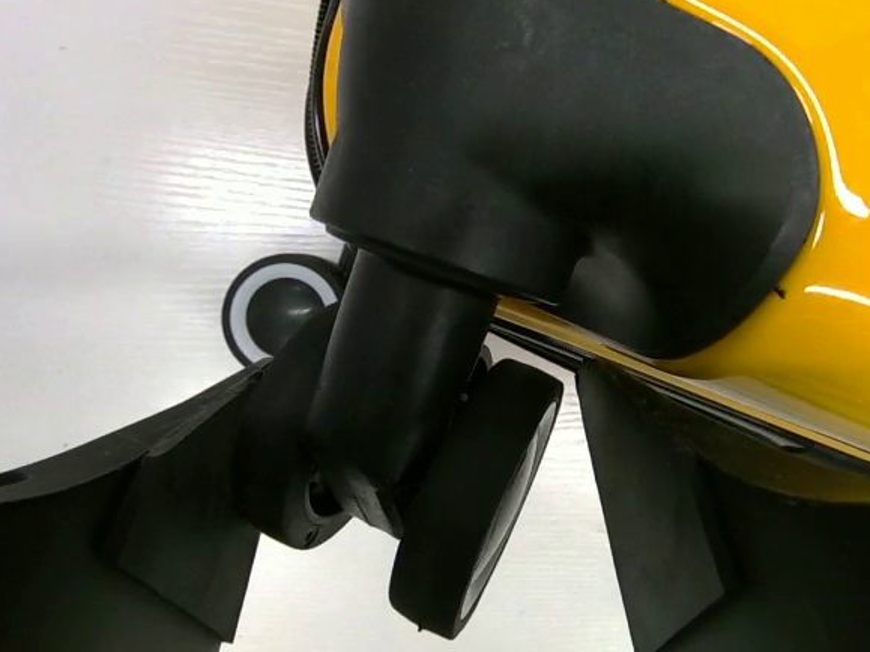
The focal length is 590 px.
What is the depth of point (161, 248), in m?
0.278
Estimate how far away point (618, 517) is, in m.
0.113
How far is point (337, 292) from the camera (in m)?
0.244
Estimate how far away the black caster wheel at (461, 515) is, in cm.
10.3
